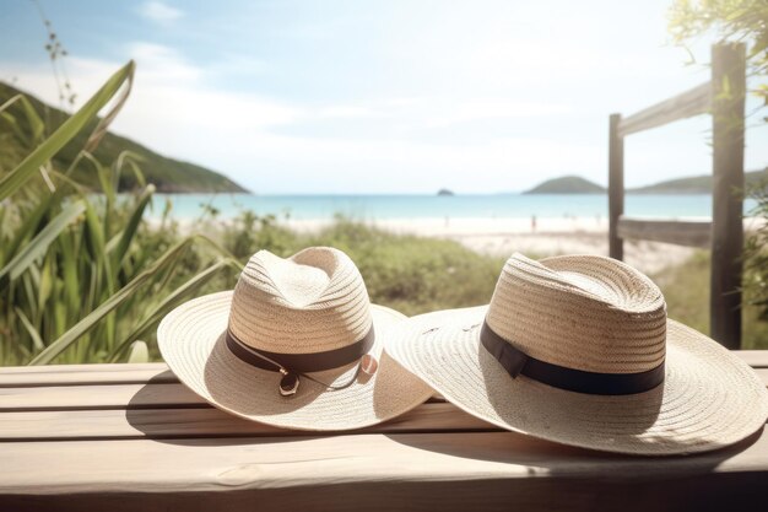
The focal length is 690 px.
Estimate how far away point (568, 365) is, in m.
0.811
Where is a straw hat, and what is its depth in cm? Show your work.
Location: (292, 345)
Endpoints: (162, 323), (430, 389)
Size in pixels = √((430 − 162)² + (389 − 323)²) = 276 px
Physical size ≈ 35.0 cm
Distance = focal length × physical size / size in pixels = 690 × 35.0 / 276 = 87.5 cm
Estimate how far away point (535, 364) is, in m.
0.820
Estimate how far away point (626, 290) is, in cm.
86.5
